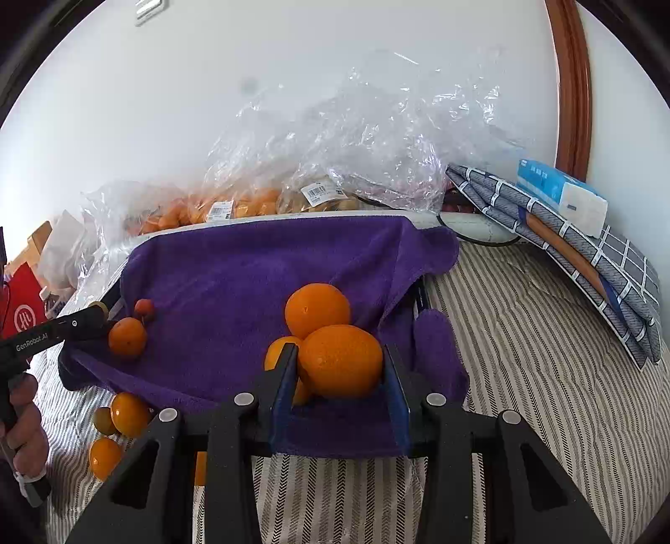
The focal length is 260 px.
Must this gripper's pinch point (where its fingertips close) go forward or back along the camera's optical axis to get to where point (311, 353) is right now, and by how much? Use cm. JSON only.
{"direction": "back", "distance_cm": 2.3}

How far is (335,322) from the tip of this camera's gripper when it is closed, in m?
0.030

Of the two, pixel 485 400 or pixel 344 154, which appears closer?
pixel 485 400

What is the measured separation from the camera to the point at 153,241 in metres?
0.281

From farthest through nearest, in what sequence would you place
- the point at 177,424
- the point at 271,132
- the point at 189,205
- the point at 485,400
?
the point at 189,205, the point at 271,132, the point at 485,400, the point at 177,424

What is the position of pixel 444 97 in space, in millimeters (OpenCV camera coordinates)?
(100, -178, 183)

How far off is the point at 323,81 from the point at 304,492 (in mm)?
474

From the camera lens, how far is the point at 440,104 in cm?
19.0

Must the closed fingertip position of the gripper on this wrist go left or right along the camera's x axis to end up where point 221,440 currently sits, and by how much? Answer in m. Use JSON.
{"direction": "left", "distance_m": 0.034}

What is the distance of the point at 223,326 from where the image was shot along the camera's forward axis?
19.9 centimetres

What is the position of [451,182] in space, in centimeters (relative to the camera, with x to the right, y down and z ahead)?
(13.9, -12.8, 28.3)

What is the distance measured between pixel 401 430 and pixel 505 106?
1.687 feet

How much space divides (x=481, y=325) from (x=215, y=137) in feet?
1.550

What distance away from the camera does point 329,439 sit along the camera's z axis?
10.4 centimetres

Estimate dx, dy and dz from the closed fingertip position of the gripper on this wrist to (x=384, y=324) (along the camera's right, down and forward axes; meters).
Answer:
(0.029, -0.009, 0.044)

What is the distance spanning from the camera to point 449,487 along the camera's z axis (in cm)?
4.2

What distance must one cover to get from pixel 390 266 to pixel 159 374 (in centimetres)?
21.9

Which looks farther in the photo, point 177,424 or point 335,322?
point 335,322

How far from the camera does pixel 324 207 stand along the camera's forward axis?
1.025 feet

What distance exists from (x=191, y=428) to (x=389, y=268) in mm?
194

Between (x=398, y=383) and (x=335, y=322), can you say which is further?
(x=335, y=322)

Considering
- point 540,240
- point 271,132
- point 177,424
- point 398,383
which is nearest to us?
point 177,424

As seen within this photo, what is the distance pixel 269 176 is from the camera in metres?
0.363

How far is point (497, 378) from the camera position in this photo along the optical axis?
0.471 feet

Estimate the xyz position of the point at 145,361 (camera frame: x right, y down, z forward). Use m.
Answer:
(-0.170, 0.067, 0.170)

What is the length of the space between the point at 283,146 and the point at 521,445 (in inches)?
16.52

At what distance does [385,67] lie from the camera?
0.697 ft
